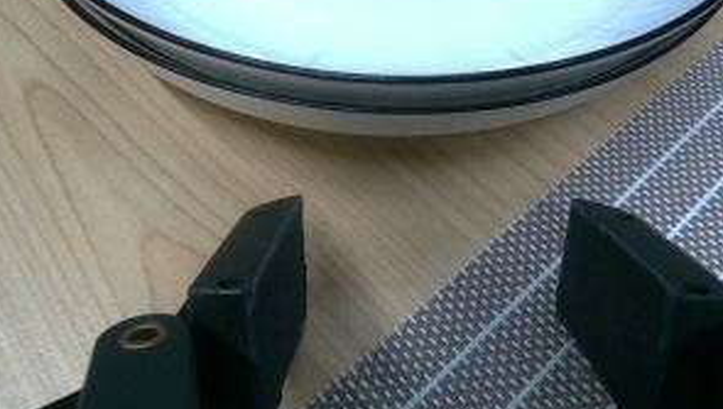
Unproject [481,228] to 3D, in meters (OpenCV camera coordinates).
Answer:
(0.026, 0.005, 0.116)

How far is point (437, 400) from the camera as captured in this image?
97 millimetres

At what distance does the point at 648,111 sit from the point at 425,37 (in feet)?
0.197

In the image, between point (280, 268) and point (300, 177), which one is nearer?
point (280, 268)

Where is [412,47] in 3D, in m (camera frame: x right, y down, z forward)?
(0.012, -0.037, 0.125)

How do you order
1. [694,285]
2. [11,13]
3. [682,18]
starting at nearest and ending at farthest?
[694,285], [682,18], [11,13]

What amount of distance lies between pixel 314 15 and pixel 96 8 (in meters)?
0.052

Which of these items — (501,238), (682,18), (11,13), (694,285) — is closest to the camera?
(694,285)

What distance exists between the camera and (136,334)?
66mm

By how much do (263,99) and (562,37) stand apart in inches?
2.89

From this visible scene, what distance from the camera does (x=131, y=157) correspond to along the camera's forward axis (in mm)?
128

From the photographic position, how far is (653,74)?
13.9 centimetres

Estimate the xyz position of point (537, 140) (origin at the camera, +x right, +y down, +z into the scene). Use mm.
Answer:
(43, -15, 129)

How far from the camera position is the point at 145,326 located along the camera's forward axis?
6.7 cm

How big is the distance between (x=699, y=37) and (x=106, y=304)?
0.165 m

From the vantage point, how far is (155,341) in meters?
0.064

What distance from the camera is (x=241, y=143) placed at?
0.426ft

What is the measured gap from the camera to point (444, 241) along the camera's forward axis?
0.377 feet

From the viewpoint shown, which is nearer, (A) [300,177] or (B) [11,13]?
(A) [300,177]

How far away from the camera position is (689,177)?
0.122m

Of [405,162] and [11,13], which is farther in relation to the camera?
[11,13]

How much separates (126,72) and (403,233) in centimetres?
8.6

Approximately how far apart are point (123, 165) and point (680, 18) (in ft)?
0.392
